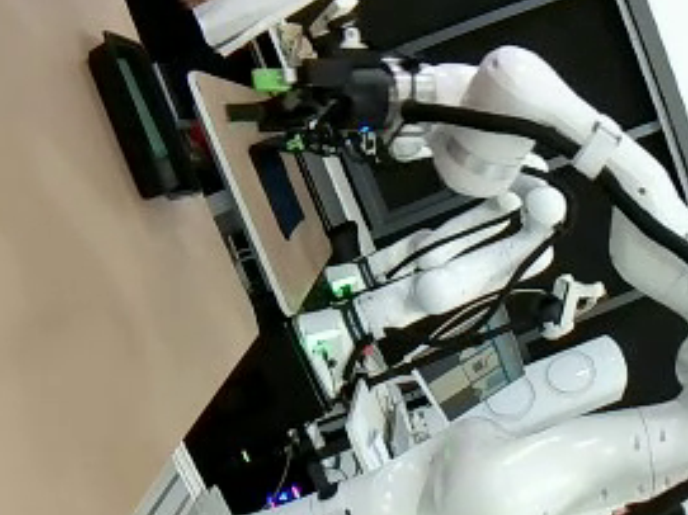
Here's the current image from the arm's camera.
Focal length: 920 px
**Question:** Give me the depth of the surface at (143, 140). [centimetres]
**Answer:** 91.4 centimeters

**Question:** Depth difference? the surface at (656, 1) vs. the surface at (625, 166). [centimetres]
**Answer:** 380.6 centimeters

**Question:** Which one is closer to the lens, the surface at (415, 46) or the surface at (31, 34), in this image?
**Answer:** the surface at (31, 34)

**Question:** How much farther away does the surface at (290, 305) sit than the surface at (133, 358)? [centimetres]
**Answer:** 136.6 centimeters

